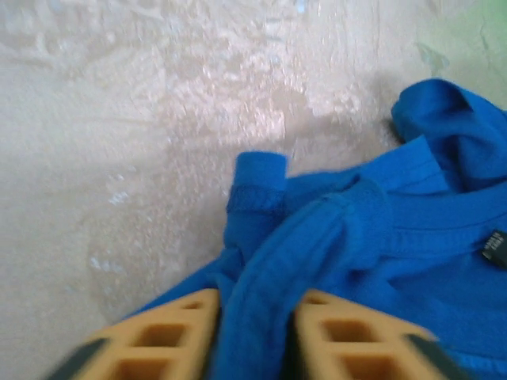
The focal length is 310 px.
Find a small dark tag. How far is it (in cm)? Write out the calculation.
Location: (495, 248)
Edges: (494, 231), (494, 264)
Apparent size = 264 - 231 = 33 px
Physical size ~ 1.4 cm
Depth = focal length * physical size / apparent size = 310 * 1.4 / 33 = 13.2 cm
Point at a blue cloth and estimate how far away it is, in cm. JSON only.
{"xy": [314, 241], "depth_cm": 7.7}
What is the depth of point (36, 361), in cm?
9.3
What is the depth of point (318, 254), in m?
0.077
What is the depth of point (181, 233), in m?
0.120
